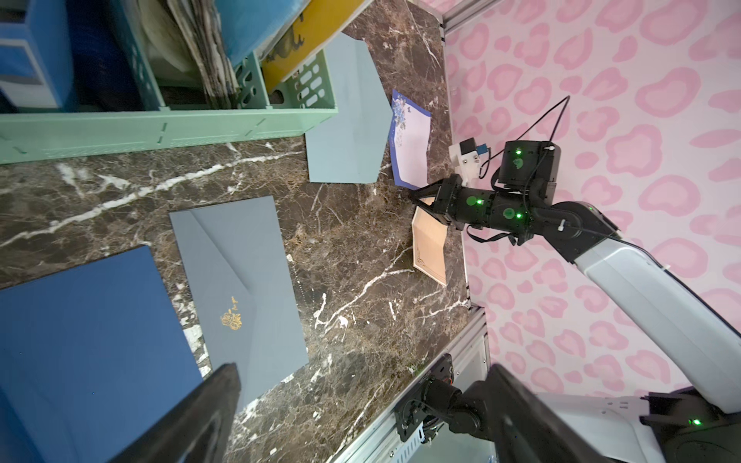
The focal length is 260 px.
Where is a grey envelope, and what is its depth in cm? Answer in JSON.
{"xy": [230, 240], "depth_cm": 29.4}
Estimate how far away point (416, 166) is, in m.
0.534
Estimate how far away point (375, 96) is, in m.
0.439
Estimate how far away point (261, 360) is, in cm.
31.8
